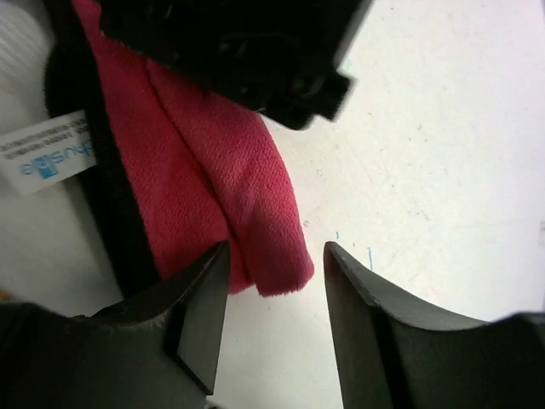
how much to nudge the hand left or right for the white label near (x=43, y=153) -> Left 94mm.
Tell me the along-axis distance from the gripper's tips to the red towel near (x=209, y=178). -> Roughly 24mm.
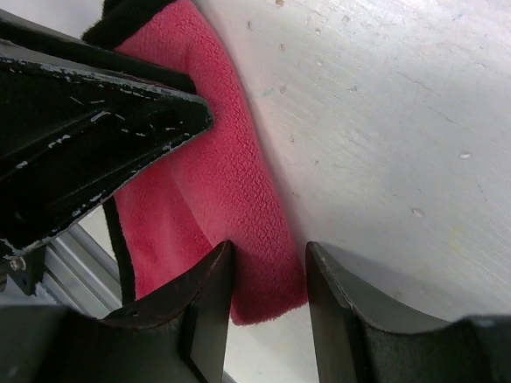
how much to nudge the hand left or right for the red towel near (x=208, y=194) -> Left 26mm.
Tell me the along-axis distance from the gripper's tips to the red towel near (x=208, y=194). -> Roughly 17mm.
